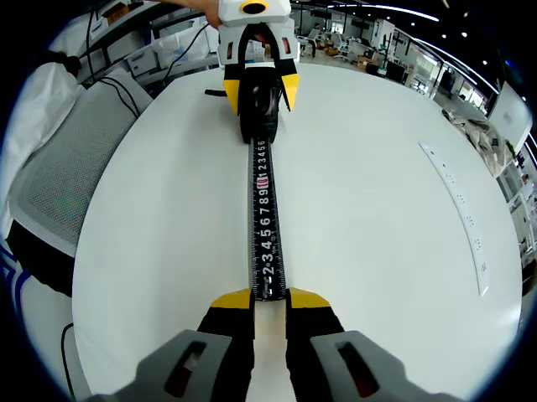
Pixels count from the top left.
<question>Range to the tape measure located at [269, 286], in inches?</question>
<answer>4.5in.</answer>
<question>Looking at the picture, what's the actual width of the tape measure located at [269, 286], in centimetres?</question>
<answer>2.2cm.</answer>
